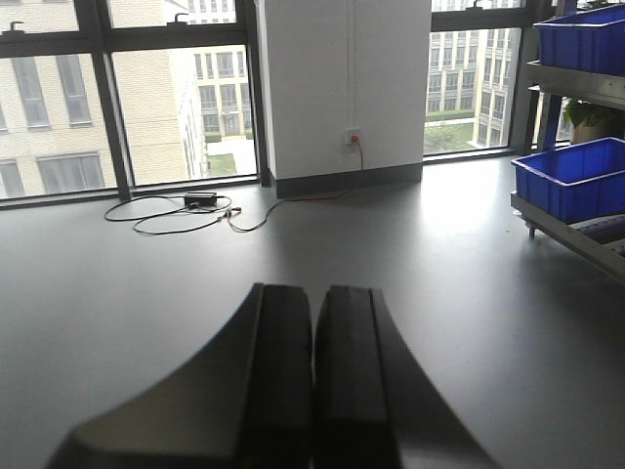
- How far away does the surface at (349, 184) sit from the point where this was shot?
- It's about 2.87 meters away.
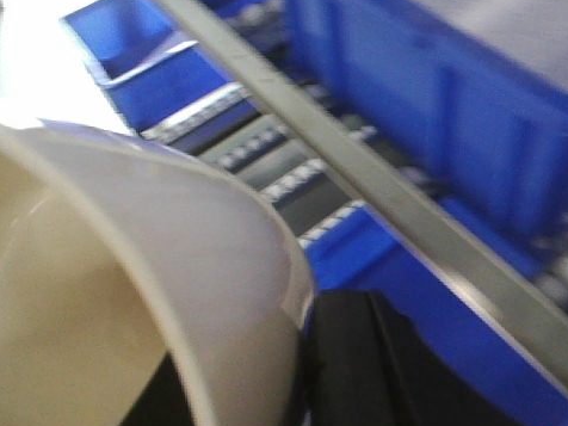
- How far away does the surface at (30, 153) sit from the point where this was shot?
- It's about 0.07 meters away.
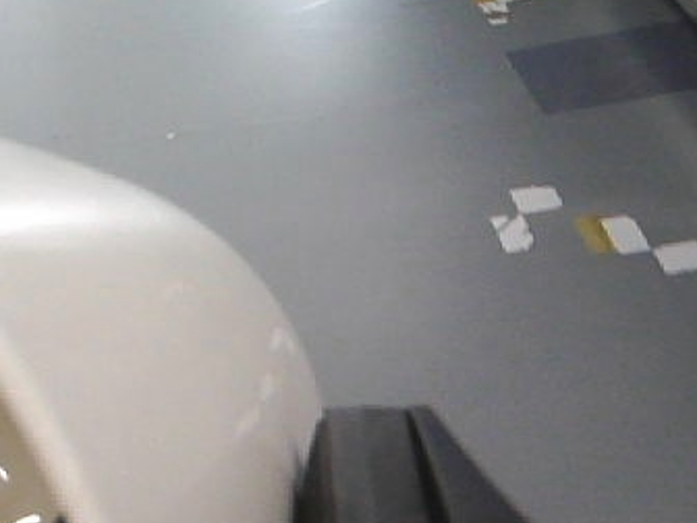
- How far away does the surface at (407, 258) sit from the point where this was shot?
- It's about 1.47 meters away.
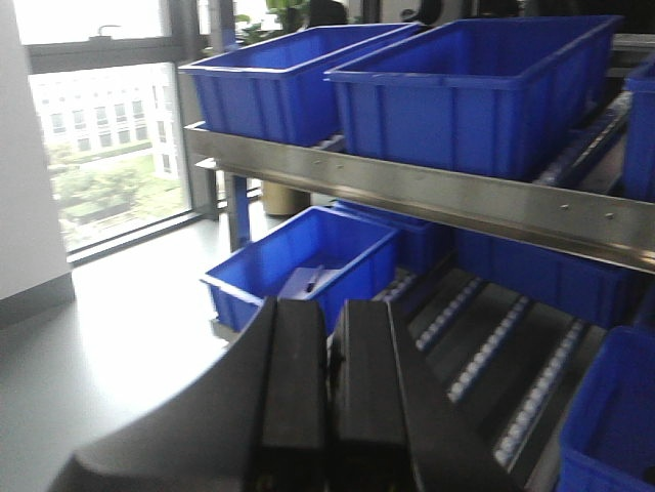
- How far away does the surface at (195, 142) sit from the point where this was shot?
- It's about 1.25 meters away.
